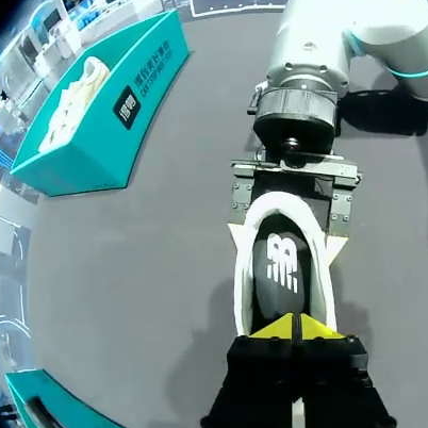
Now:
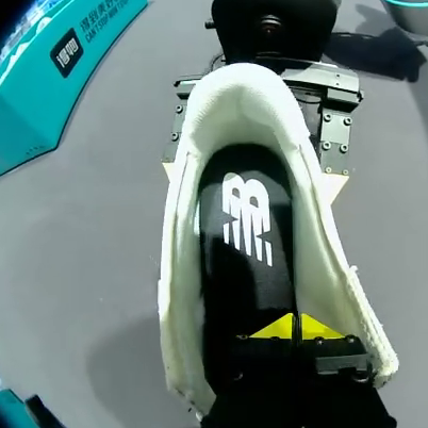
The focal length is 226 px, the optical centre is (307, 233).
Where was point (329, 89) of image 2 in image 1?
[336, 177]
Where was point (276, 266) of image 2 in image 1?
[299, 293]
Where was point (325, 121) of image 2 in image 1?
[333, 199]
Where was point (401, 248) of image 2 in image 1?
[395, 285]
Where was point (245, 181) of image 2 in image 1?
[282, 239]
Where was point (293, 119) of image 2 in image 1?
[304, 221]
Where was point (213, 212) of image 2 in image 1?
[261, 259]
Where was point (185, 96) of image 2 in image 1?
[238, 178]
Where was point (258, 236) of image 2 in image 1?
[289, 274]
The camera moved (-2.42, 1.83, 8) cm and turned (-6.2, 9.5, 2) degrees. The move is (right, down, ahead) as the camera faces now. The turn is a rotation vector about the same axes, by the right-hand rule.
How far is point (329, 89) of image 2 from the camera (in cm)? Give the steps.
Same point in image 1: (336, 177)
Lens distortion: too large to triangulate
Depth by eye ≈ 12.5 cm
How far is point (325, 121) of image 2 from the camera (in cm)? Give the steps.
Same point in image 1: (333, 199)
Lens distortion: too large to triangulate
Depth by eye ≈ 13.6 cm
